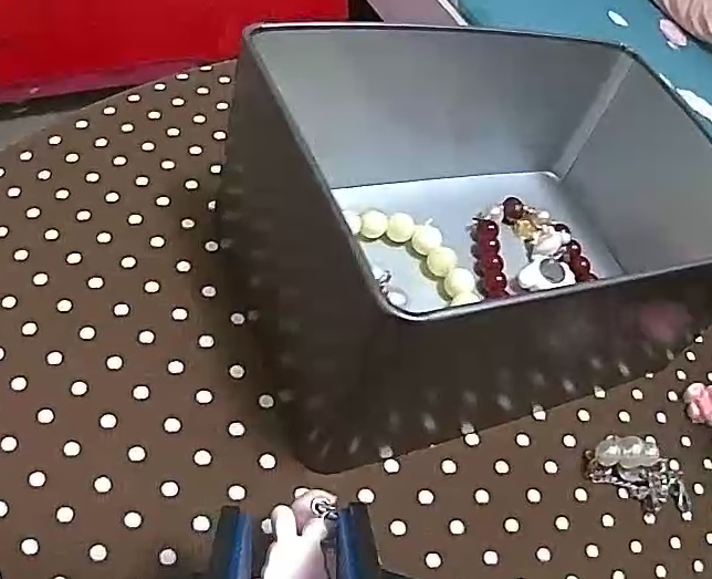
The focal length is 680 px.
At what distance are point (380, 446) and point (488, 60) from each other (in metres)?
0.12

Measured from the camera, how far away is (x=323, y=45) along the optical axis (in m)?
0.18

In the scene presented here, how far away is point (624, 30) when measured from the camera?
114.5cm

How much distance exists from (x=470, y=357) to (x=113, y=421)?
9.1 cm

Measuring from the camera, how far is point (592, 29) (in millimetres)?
1093

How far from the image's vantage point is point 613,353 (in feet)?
0.60

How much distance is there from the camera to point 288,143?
0.15 meters

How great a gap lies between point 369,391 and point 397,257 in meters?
0.09

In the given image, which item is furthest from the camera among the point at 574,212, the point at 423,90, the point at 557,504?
the point at 574,212

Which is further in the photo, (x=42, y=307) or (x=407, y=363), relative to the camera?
(x=42, y=307)

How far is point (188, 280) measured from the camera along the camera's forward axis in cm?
19.8

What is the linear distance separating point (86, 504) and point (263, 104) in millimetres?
104

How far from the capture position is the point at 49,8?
1015 mm

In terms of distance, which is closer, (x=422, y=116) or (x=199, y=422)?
(x=199, y=422)

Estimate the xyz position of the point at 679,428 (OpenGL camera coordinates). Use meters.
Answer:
(0.112, -0.045, -0.214)

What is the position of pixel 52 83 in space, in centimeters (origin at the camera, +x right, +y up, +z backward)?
(-55.3, 39.4, -114.5)

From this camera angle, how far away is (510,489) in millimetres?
183

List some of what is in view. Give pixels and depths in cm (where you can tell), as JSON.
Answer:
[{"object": "pink bear charm", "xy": [711, 402], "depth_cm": 21.7}, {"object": "cream bead bracelet", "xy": [412, 256]}, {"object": "grey tin", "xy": [473, 322], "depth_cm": 12.8}, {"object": "dark red bead bracelet", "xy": [517, 250]}, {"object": "pale pink charm", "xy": [291, 577], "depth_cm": 11.4}]
